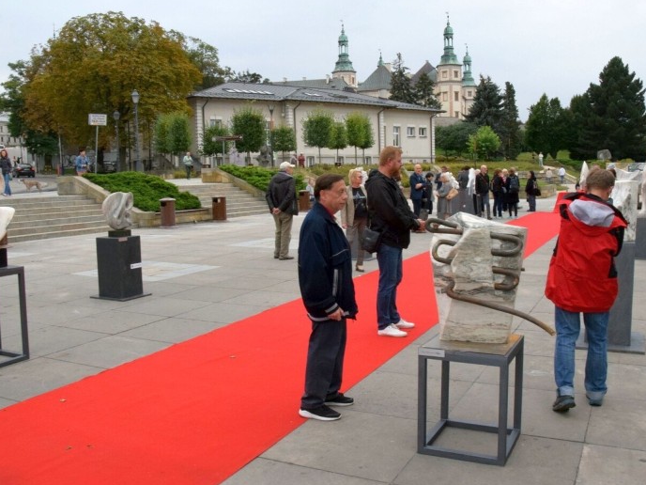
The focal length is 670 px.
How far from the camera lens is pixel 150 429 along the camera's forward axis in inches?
183

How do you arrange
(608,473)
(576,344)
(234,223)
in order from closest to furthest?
(608,473)
(576,344)
(234,223)

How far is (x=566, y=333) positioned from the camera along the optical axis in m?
4.77

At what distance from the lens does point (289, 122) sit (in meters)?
57.7

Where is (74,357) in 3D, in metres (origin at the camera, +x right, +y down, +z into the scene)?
(-2.36, 1.09, 6.40)

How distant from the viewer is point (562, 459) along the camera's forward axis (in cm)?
401

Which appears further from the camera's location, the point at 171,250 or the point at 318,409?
the point at 171,250

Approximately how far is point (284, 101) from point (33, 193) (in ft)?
104

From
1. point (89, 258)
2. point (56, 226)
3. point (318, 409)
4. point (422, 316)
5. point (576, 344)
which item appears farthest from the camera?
point (56, 226)

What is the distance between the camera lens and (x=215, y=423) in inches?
186

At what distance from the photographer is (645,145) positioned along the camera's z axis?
253ft

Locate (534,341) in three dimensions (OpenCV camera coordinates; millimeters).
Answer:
(2138, 1000, 6736)

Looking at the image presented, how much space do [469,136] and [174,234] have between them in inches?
2386

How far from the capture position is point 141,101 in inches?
1801

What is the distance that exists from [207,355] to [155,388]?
0.97 metres

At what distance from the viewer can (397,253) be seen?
6.81 m

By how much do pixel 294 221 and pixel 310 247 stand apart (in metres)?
17.3

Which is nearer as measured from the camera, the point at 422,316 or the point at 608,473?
the point at 608,473

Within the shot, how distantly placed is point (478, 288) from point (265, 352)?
3131 millimetres

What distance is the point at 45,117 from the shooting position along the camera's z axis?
5470 cm

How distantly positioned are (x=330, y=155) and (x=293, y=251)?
4530 cm

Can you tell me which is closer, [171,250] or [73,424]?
[73,424]

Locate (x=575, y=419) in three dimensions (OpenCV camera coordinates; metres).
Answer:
(1.76, 1.23, 4.65)
